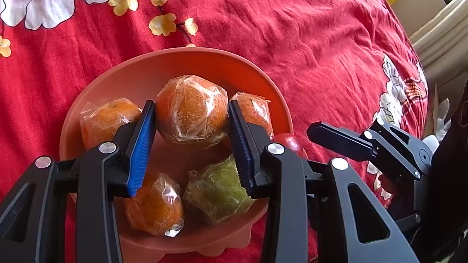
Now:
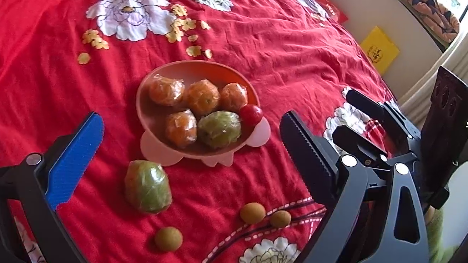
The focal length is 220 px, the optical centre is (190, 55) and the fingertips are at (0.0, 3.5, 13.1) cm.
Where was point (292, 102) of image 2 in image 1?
[334, 98]
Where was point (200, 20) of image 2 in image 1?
out of view
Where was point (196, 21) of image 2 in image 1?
out of view
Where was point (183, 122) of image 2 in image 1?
[154, 213]
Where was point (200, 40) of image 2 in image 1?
[173, 2]
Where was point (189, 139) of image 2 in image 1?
[169, 233]
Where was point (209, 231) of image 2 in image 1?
out of view
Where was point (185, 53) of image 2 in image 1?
[148, 32]
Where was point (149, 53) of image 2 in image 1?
[79, 47]
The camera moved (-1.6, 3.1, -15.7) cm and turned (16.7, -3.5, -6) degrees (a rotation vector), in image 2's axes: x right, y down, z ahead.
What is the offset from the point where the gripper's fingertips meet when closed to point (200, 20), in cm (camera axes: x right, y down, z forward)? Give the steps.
Match in image 1: out of view, so can't triangulate
Estimated depth ≈ 37.3 cm
Right of the camera = (x - centre x) × depth / focal length = (200 - 190) × 37.3 / 220 = 1.7 cm
Down from the camera = (y - centre y) × depth / focal length = (20 - 55) × 37.3 / 220 = -5.9 cm
Offset = (right, down, depth) - fingertips = (1.7, -5.9, 37.3) - (0.0, 3.5, 13.1) = (1.7, -9.4, 24.2) cm
If I closed now, would that point be between the fingertips? no
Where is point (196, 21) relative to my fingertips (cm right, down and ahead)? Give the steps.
Match in image 1: out of view, so can't triangulate
Estimated depth ≈ 36.6 cm
Right of the camera = (x - centre x) × depth / focal length = (196 - 190) × 36.6 / 220 = 1.0 cm
Down from the camera = (y - centre y) × depth / focal length = (21 - 55) × 36.6 / 220 = -5.7 cm
Offset = (right, down, depth) - fingertips = (1.0, -5.7, 36.6) - (0.0, 3.5, 13.1) = (1.0, -9.2, 23.5) cm
If I closed now, would that point be between the fingertips? no
